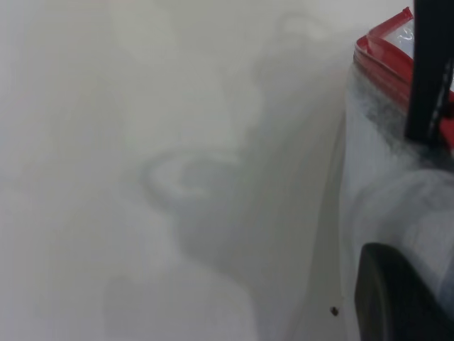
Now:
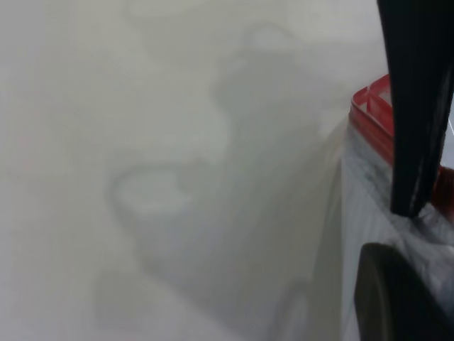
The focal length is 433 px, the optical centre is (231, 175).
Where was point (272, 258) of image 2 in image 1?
[301, 211]
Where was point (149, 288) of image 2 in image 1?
[191, 235]
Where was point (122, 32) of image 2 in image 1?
[157, 15]
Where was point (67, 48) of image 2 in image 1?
[107, 30]
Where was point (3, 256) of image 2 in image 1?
[61, 206]
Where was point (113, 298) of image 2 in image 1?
[159, 242]
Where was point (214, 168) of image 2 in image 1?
[246, 134]
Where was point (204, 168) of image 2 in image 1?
[237, 134]
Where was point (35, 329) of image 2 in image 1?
[93, 267]
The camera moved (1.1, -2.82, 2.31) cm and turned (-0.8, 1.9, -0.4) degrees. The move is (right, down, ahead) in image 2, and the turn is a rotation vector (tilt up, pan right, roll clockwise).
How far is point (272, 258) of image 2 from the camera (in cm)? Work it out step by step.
Match in image 1: (301, 211)
Lens distortion: small
With the camera's turn undone = (301, 211) rotated by (0.8, -1.9, 0.4) degrees = (286, 205)
Shift in y = 205 - 258 = -53 px
Pixels from centre = 205 - 175 = 30 px
Depth = (focal length · move down - pixels from centre · move ahead) / shift = (433 · (-2.82) - 30 · 2.31) / (-53) = (-1221.06 - 69.3) / (-53) = -1290.36 / (-53) = 24.3 cm
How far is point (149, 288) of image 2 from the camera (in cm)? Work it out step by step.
Match in image 1: (191, 235)
Lens distortion: small
With the camera's turn undone = (191, 235) rotated by (0.8, -1.9, 0.4) degrees = (176, 229)
Shift in y = 229 - 288 = -59 px
Pixels from centre = 229 - 175 = 54 px
Depth = (focal length · move down - pixels from centre · move ahead) / shift = (433 · (-2.82) - 54 · 2.31) / (-59) = (-1221.06 - 124.74) / (-59) = -1345.8 / (-59) = 22.8 cm
